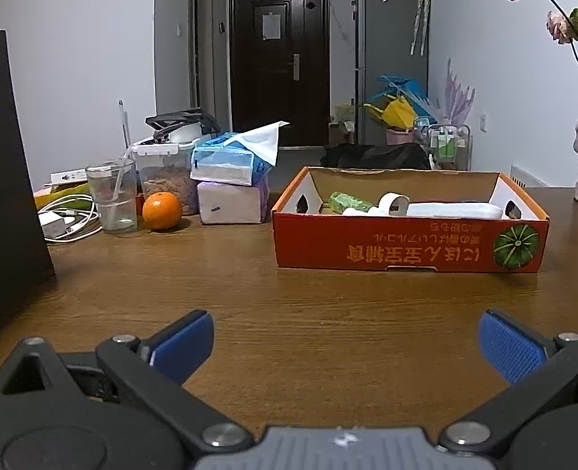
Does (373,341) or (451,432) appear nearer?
(451,432)

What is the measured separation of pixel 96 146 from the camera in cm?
281.1

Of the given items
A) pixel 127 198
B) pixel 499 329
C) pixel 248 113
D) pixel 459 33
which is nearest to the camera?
pixel 499 329

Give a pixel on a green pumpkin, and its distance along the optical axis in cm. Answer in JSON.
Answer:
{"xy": [352, 202], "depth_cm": 63.1}

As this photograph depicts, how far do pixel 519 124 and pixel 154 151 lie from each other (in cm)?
148.3

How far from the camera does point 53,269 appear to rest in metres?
0.507

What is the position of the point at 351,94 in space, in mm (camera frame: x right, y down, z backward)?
(711, -1644, -4680)

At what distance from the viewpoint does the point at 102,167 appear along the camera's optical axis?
0.609 metres

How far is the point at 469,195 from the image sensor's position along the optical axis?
64.1 cm

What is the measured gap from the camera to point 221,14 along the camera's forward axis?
4.237m

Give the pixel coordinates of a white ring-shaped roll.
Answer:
[395, 204]

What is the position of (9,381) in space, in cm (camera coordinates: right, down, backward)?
(-6.5, 3.3, -7.5)

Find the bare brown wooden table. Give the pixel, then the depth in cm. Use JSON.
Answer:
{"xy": [350, 302], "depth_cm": 42.8}

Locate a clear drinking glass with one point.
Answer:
[113, 195]

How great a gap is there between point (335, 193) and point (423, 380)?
1.350ft

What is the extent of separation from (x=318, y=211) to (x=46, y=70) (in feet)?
9.736

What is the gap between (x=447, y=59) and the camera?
95.40 inches

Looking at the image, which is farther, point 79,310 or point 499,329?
point 79,310

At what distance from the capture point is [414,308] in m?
0.406

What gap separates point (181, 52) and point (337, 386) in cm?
343.4

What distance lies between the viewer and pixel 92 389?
9.2 centimetres
